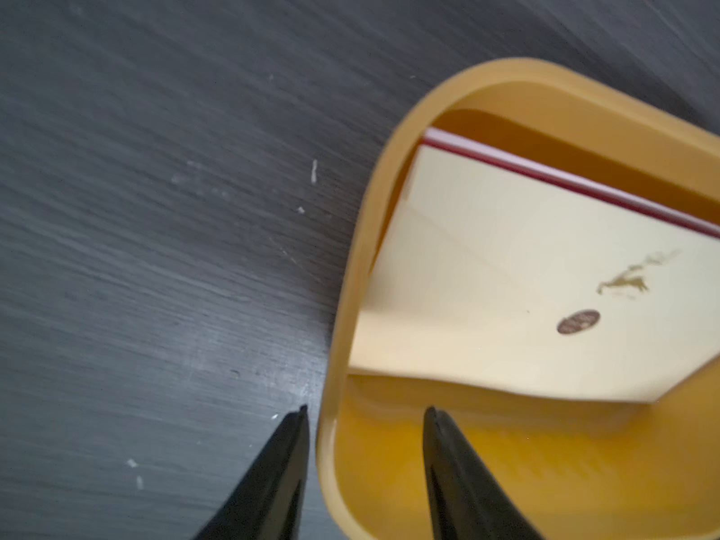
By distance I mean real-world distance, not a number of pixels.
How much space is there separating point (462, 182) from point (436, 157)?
0.013 m

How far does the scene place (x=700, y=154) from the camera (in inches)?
4.21

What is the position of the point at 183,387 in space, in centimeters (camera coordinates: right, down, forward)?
(-8.4, 5.2, 14.5)

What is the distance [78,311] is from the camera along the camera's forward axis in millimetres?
129

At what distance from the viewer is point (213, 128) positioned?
4.95 inches

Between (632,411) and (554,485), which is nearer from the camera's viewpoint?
(554,485)

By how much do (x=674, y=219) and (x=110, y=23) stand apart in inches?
9.34

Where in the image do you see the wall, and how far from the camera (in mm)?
[346,330], 85 mm

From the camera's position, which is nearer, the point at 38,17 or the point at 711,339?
the point at 38,17

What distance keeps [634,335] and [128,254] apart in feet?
0.815

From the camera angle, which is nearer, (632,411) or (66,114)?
(66,114)

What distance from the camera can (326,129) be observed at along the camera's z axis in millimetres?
136

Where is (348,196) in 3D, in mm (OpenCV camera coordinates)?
(-5, -33, 144)

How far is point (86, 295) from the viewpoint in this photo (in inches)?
5.04

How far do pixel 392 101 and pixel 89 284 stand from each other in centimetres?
15.2

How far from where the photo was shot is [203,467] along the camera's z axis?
0.155 m

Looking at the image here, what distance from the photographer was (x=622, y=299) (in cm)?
14.6

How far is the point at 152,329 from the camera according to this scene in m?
0.136

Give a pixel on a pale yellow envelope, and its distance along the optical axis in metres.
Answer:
(506, 290), 0.131 metres
